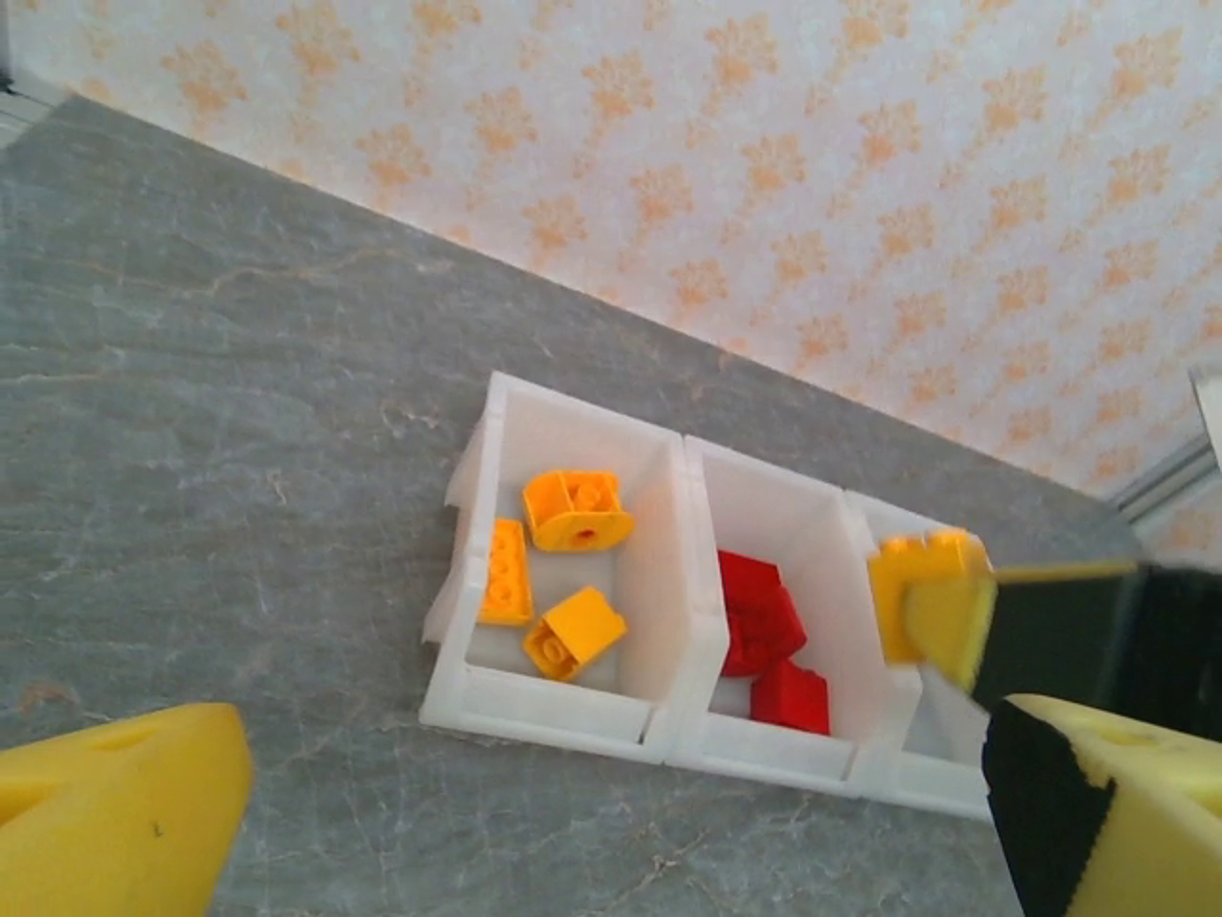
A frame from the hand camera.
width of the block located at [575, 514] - 0.056 m
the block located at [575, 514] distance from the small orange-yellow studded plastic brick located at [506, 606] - 0.063 m
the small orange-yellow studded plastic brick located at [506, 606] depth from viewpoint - 0.397 m
